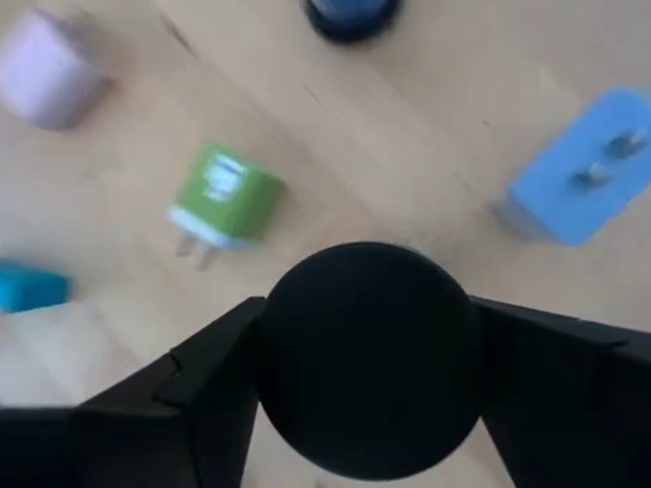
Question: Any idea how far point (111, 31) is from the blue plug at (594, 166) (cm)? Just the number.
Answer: 24

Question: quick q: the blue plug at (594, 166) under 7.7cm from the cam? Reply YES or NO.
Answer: NO

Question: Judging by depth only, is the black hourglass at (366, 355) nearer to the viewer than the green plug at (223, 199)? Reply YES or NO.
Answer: YES

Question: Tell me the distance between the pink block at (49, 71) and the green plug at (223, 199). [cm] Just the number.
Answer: 12

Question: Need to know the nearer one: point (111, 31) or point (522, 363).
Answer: point (522, 363)

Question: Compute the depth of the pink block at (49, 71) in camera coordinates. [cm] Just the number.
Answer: 21

